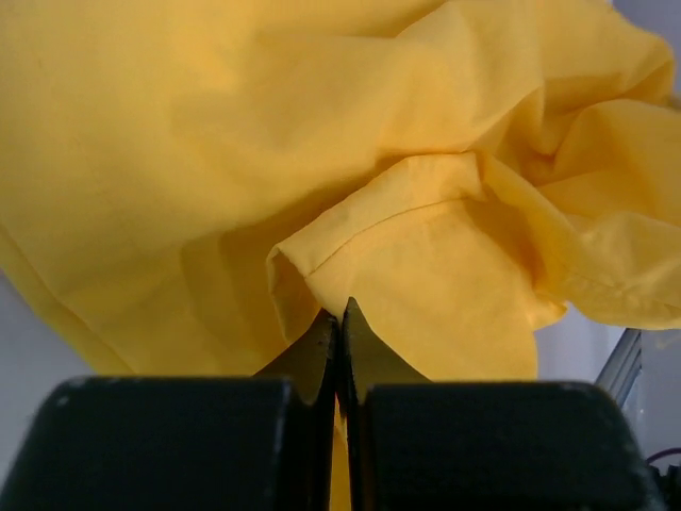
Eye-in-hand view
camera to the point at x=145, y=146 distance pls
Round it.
0.14 meters.
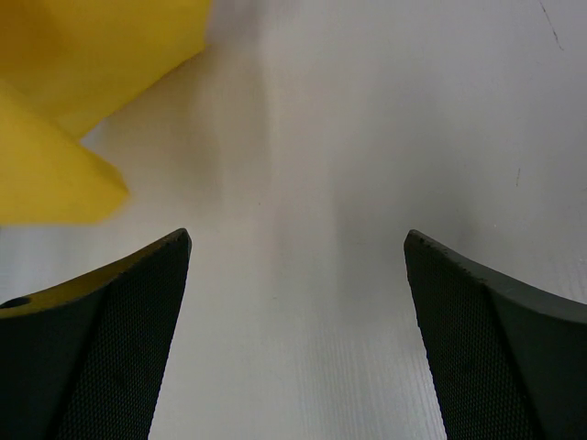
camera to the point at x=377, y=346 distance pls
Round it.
0.23 meters.
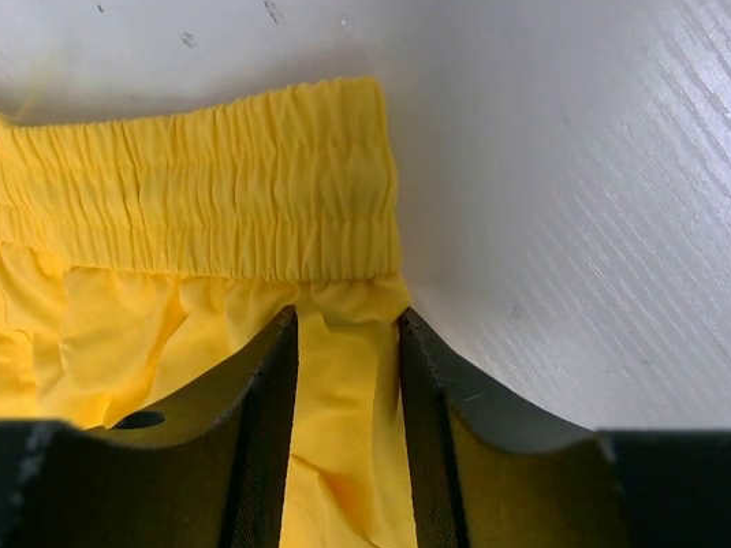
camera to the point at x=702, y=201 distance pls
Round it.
0.14 meters.
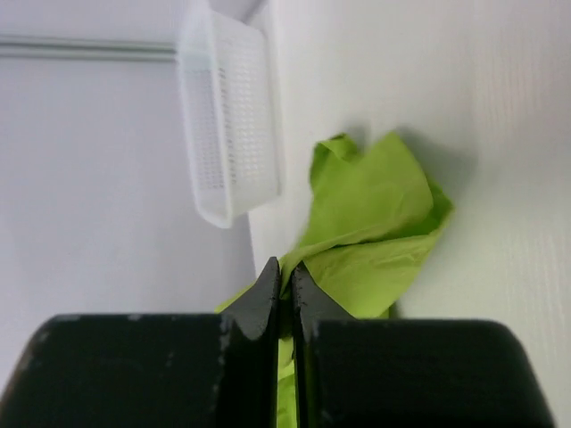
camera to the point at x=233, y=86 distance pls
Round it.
0.51 meters.
